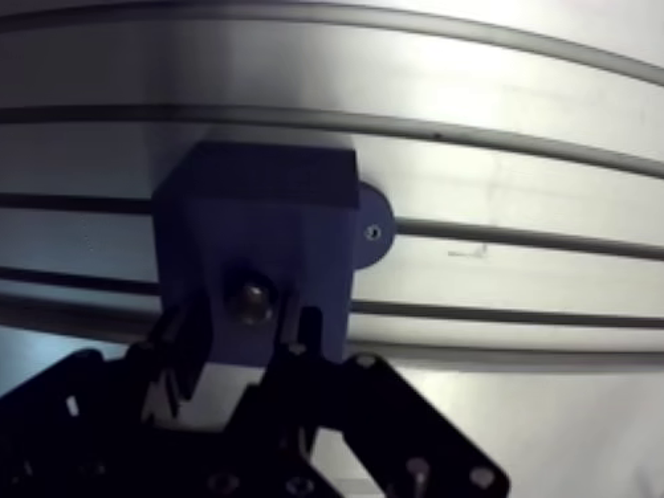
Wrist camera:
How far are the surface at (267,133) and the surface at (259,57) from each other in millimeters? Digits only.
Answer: 36
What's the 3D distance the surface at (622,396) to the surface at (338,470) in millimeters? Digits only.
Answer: 200
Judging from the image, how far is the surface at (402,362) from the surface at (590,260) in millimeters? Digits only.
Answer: 122
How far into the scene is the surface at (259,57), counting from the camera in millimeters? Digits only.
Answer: 214
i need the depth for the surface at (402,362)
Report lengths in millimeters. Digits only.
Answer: 282
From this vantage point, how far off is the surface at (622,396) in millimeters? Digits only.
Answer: 292
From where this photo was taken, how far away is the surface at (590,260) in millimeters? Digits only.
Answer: 257
